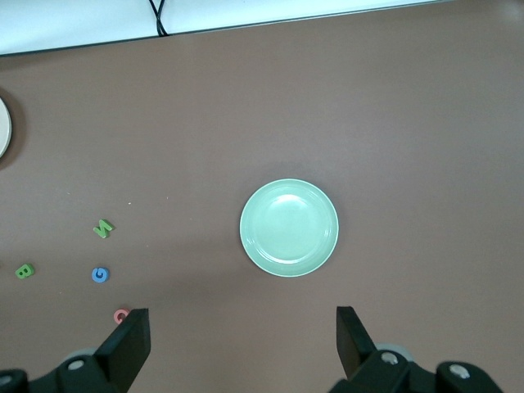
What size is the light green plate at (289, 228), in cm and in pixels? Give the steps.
Actual size ≈ 20.1 cm
Edge pixels: (239, 228), (339, 228)
Size in the image = 339 - 239 = 100 px
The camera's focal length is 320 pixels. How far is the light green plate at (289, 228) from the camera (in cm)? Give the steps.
Depth = focal length · actual size / size in the image = 320 · 20.1 / 100 = 64.3 cm
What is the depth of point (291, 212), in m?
0.655
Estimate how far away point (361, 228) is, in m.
0.657
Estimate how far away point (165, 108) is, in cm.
66.2
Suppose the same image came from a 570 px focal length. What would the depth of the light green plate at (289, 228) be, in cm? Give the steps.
Depth = focal length · actual size / size in the image = 570 · 20.1 / 100 = 114.6 cm
